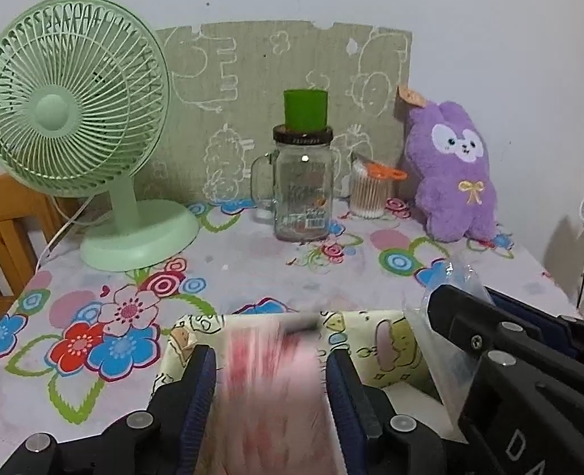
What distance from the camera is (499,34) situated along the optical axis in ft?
1.472

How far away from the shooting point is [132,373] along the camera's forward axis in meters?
0.260

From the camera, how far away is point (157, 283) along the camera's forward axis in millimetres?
372

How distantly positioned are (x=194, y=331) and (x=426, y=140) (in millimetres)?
420

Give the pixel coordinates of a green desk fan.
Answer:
(77, 119)

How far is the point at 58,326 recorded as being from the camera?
30.0 centimetres

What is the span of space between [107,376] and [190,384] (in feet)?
0.728

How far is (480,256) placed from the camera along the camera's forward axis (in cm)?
42.8

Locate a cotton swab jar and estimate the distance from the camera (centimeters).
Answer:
(369, 189), 48.8 centimeters

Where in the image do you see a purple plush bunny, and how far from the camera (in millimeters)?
(454,169), 441 millimeters

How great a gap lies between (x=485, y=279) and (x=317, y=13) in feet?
1.397

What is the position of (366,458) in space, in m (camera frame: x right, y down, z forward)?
(0.018, 0.050, 0.067)

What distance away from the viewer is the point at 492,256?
42.8 centimetres

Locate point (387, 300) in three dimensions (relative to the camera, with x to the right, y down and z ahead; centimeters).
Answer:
(10.1, 6.5, 35.2)

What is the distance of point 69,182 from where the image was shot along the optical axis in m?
0.304

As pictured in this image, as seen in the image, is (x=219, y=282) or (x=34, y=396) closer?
(x=34, y=396)

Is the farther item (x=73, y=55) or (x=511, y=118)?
(x=511, y=118)

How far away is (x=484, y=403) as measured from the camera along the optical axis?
61 millimetres

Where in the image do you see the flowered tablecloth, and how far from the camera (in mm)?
[94,322], 311 mm

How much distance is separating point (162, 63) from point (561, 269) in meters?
0.976

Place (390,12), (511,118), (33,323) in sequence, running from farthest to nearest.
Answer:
(511,118) > (390,12) > (33,323)

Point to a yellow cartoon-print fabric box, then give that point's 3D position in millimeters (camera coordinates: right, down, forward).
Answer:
(383, 333), at (54, 55, 193)
